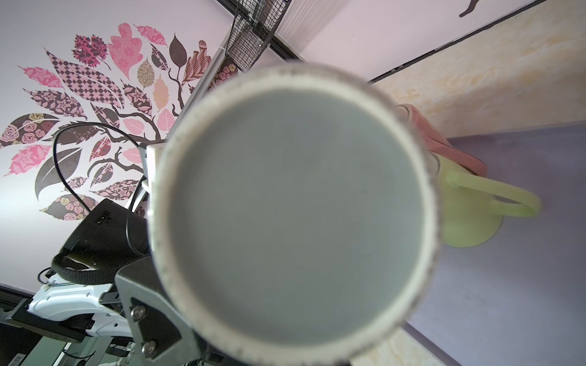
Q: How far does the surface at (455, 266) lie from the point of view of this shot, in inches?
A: About 9.9 inches from the camera.
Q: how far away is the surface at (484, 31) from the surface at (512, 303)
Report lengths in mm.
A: ~449 millimetres
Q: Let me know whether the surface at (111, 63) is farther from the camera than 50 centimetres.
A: yes
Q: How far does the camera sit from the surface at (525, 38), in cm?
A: Roughly 31.8 centimetres from the viewpoint.
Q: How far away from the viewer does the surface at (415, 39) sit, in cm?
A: Depth: 51.5 centimetres.
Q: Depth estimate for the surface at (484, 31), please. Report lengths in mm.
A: I'd say 391 millimetres.
